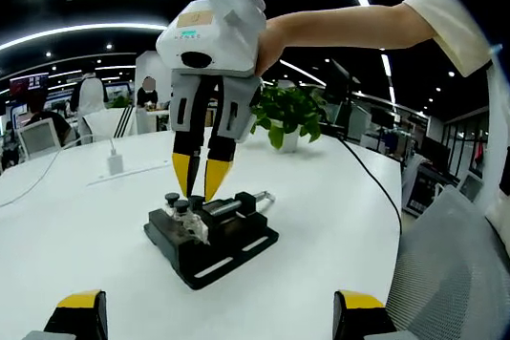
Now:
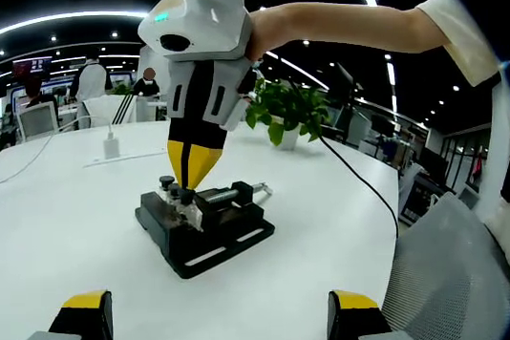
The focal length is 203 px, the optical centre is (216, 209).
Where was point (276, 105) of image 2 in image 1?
[274, 109]
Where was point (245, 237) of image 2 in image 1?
[251, 246]
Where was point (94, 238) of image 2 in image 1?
[106, 255]
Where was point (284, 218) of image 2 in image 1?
[287, 224]
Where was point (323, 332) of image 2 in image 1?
[328, 334]
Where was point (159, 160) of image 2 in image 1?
[163, 174]
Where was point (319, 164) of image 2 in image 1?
[321, 164]
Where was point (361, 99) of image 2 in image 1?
[359, 93]
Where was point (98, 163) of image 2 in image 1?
[103, 180]
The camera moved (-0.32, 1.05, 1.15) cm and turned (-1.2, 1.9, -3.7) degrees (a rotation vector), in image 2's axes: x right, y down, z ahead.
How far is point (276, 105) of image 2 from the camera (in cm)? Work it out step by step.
In image 1: (274, 109)
Lens distortion: too large to triangulate
Depth by eye ~ 65.8 cm
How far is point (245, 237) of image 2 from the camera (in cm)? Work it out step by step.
In image 1: (251, 246)
Lens distortion: small
Without the rotation = (251, 246) rotated by (1.2, -1.9, 3.7) degrees = (242, 243)
Disparity in y = 243 - 237 = 6 px, too small to triangulate
Depth by eye ~ 25.5 cm
